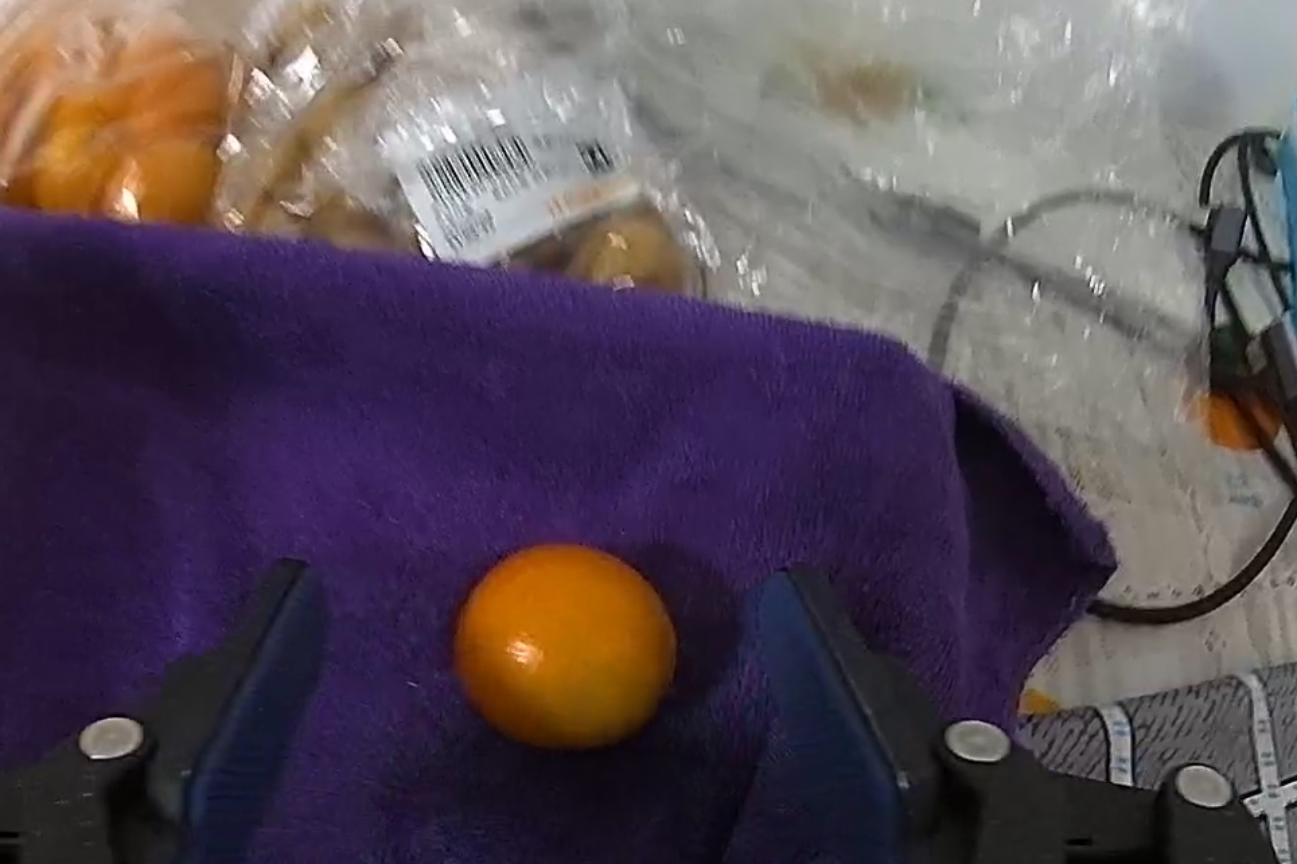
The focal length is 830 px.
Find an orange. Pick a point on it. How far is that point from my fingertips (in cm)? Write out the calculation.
Where the fingertips would meet: pixel (550, 591), depth ≈ 12.9 cm
Orange: pixel (561, 639), depth ≈ 11.8 cm
Forward = object depth − fingertip depth = 11.8 − 12.9 = -1.1 cm
Right of the fingertips ≈ 0.2 cm
Down from the fingertips ≈ 0.4 cm
Straight-line distance = √(forward² + right² + down²) = √((-1.1)² + 0.2² + 0.4²) = 1.2 cm
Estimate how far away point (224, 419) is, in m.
0.17
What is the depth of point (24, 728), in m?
0.13
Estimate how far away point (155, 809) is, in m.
0.06
